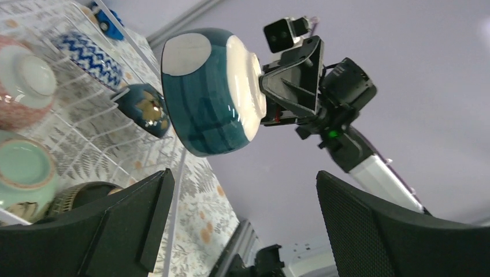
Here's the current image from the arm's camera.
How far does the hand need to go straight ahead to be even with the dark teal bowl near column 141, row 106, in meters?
Looks like 0.244 meters.
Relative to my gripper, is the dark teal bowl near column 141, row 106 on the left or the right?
I'd say left.
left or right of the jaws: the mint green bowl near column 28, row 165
Left for the mint green bowl near column 28, row 165.
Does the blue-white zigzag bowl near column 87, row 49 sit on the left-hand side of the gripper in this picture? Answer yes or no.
yes
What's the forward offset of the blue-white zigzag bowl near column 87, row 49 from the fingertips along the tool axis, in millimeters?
About 264 millimeters.
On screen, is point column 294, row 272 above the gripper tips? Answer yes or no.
No.
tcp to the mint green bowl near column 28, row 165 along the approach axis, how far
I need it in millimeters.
About 49 millimeters, forward only.
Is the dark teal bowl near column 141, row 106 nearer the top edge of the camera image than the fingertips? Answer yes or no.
Yes.
